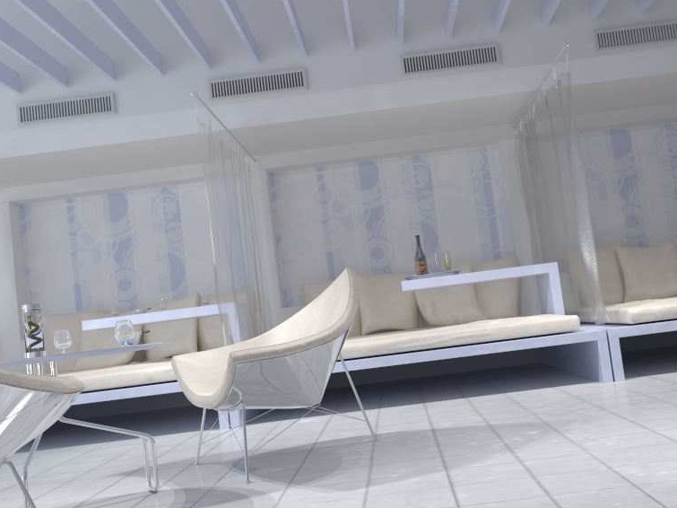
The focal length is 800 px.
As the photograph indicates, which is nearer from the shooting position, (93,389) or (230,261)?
(93,389)

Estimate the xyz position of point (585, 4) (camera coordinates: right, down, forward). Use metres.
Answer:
(1.78, -1.80, 5.66)

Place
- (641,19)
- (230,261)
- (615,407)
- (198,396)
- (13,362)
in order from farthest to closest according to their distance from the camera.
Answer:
1. (641,19)
2. (230,261)
3. (615,407)
4. (198,396)
5. (13,362)

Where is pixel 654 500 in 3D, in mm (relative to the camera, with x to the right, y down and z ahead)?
(773, 603, 1916)

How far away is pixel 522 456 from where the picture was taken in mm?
2676

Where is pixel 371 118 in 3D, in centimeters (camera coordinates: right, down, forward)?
(25, -101, 594)

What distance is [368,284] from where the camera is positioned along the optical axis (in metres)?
6.48

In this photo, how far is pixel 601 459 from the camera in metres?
2.47

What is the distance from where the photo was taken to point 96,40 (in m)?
5.89

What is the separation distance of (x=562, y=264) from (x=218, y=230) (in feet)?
7.63

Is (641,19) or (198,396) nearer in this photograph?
(198,396)

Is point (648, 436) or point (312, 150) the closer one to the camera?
point (648, 436)

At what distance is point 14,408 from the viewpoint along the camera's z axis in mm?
1871

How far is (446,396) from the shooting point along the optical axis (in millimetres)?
4831

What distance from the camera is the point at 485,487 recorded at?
229 cm

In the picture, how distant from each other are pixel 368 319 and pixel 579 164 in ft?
7.60

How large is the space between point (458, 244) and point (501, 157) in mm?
825

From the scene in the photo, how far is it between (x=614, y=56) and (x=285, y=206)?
294 cm

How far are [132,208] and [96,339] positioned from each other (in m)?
1.20

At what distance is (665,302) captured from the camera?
4643 mm

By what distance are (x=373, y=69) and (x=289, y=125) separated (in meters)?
0.74

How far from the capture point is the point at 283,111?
5755 millimetres

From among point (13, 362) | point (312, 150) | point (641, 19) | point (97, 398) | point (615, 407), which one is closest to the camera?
point (13, 362)
